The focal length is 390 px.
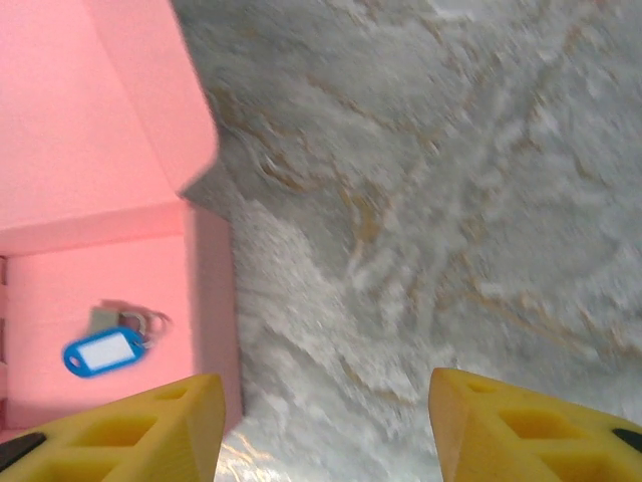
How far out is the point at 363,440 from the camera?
7.17 inches

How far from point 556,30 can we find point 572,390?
0.535 ft

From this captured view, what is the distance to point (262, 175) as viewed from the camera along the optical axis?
20.6 cm

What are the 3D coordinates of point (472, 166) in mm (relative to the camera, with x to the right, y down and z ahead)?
(71, -35, 184)

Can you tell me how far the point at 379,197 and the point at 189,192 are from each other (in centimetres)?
10.4

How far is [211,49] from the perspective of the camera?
0.724 ft

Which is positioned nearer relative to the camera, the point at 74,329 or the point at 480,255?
the point at 480,255

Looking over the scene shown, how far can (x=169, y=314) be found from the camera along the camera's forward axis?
0.207 m

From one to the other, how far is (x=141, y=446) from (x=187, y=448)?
1.2 cm

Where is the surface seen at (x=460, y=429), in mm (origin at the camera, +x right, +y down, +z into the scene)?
(26, 36, 74)

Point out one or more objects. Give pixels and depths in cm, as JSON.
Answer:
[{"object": "tag", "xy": [101, 353], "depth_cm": 20.6}]

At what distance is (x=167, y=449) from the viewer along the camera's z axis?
0.208ft

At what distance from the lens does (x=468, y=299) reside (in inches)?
7.02

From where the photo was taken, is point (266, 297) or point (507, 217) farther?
point (266, 297)

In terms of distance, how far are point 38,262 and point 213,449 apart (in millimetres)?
204

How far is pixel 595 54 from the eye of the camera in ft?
0.580

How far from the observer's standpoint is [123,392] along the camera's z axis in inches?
8.22

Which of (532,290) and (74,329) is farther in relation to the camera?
(74,329)
